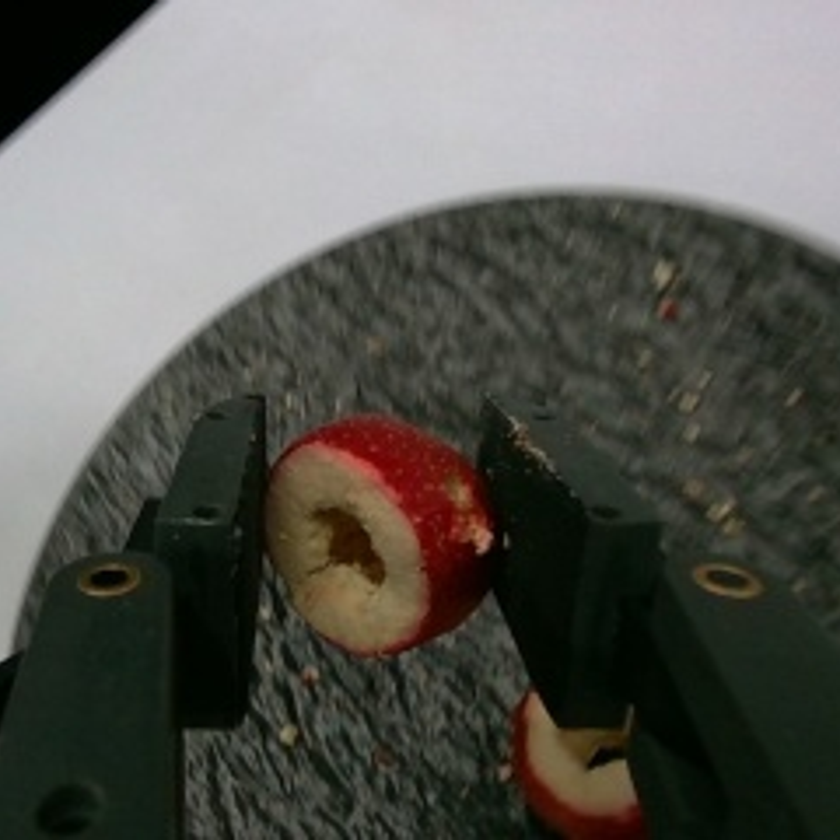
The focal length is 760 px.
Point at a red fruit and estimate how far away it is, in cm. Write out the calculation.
Pixel: (376, 505)
Opposite edges: (379, 418), (379, 652)
Apparent span = 652 - 418 = 234 px
True span ≈ 2.8 cm
Depth = focal length · true span / apparent span = 760 · 2.8 / 234 = 9.1 cm
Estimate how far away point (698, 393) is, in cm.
15.8
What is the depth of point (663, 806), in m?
0.063
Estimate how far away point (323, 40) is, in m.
0.364
